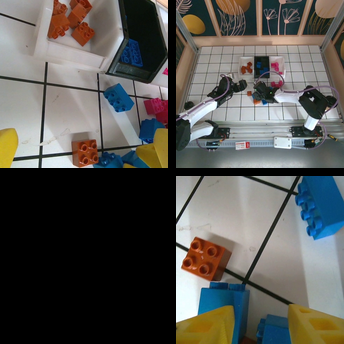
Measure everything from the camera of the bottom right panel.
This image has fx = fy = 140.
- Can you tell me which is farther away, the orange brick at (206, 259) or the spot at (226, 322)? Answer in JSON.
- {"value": "orange brick at (206, 259)"}
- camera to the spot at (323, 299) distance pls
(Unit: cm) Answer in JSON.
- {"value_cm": 12.1}
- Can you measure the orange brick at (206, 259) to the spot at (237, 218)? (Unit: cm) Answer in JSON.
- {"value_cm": 5.4}
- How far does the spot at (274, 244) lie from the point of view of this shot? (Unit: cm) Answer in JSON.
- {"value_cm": 13.4}
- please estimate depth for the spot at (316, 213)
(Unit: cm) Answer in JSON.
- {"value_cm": 10.8}
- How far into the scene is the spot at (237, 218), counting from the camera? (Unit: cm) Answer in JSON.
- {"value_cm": 14.3}
